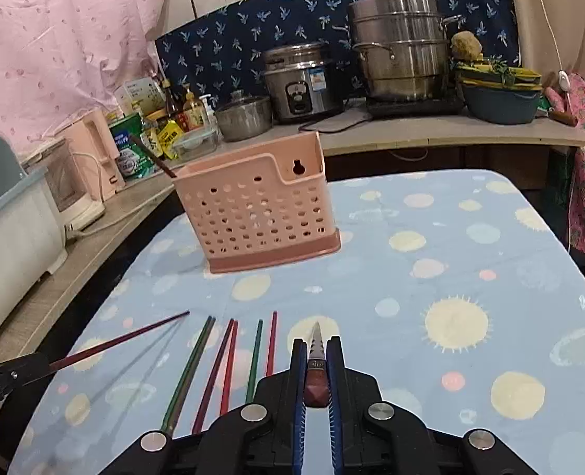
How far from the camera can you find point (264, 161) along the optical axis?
14.10 inches

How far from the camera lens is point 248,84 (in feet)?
4.125

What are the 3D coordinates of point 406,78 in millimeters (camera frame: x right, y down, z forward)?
(301, -444, 771)

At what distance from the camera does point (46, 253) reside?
454 millimetres

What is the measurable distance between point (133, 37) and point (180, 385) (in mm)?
1303

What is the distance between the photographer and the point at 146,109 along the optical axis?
1155mm

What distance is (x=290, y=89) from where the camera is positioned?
0.936 metres

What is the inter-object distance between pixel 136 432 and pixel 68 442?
0.110m

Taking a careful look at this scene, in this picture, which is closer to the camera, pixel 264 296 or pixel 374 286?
pixel 374 286

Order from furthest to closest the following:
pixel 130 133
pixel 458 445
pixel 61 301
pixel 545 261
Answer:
1. pixel 130 133
2. pixel 61 301
3. pixel 545 261
4. pixel 458 445

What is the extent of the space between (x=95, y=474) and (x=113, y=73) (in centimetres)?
127.8

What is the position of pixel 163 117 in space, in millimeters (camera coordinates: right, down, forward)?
(-481, -451, 1078)

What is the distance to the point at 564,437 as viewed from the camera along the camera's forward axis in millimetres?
137

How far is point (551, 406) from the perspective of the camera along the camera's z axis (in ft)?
0.536

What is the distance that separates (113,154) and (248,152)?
1.762 feet

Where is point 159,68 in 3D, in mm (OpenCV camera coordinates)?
(-611, -779, 1243)

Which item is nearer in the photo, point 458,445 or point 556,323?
point 458,445

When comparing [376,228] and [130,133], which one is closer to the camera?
[376,228]

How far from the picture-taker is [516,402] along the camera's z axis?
181 mm

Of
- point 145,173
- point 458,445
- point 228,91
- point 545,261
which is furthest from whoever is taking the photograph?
point 228,91

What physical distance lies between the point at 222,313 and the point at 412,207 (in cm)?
31.2

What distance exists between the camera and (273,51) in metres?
0.907

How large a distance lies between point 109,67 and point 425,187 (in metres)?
1.180
